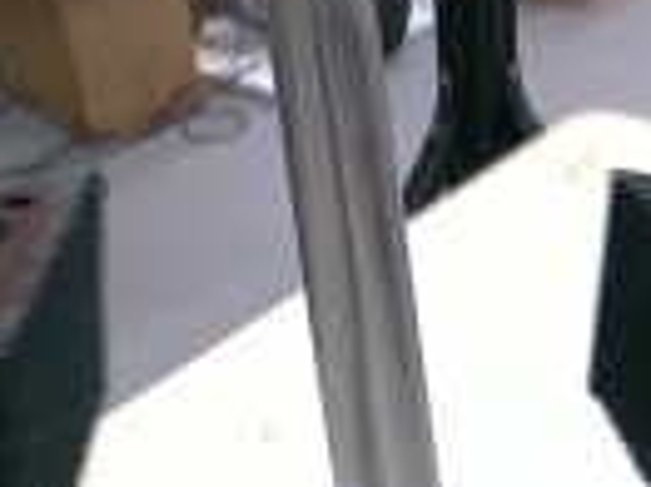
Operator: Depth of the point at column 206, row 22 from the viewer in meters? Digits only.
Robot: 2.48
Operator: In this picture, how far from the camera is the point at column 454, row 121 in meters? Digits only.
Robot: 1.40
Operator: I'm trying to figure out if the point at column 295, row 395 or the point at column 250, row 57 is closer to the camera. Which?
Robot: point at column 295, row 395
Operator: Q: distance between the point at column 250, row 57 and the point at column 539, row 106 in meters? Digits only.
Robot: 0.65
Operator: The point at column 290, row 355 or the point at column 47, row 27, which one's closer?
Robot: point at column 290, row 355
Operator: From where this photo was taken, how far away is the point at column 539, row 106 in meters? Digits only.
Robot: 2.16
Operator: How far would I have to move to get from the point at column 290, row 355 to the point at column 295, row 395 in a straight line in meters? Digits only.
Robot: 0.03
